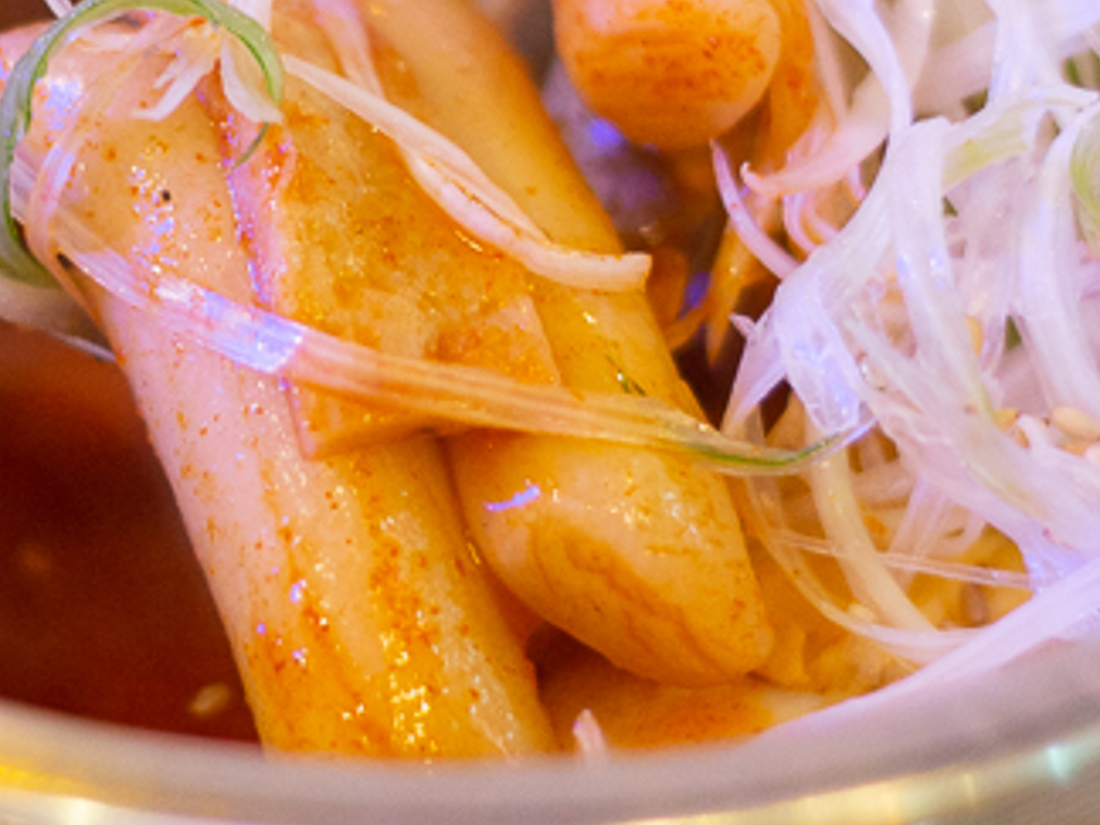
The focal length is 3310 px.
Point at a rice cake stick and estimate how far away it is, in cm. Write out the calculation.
Position in the image: (252, 483)
Opposite edges: (22, 35), (456, 755)
Size in pixels = √((456 - 22)² + (755 - 35)²) = 841 px
Real size ≈ 5.6 cm
Depth = focal length · real size / size in pixels = 3310 · 5.6 / 841 = 22.0 cm
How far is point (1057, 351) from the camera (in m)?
0.229
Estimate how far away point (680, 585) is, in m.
0.214
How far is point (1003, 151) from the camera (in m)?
0.232
